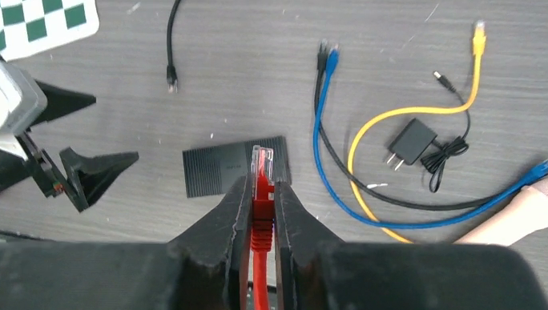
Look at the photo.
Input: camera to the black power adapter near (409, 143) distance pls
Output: 42.0 cm
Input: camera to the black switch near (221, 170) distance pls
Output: 45.6 cm
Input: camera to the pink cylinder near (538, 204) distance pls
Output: 38.4 cm
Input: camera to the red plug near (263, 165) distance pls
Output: 14.5 cm
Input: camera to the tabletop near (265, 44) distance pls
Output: 47.9 cm
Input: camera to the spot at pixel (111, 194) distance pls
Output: 51.1 cm
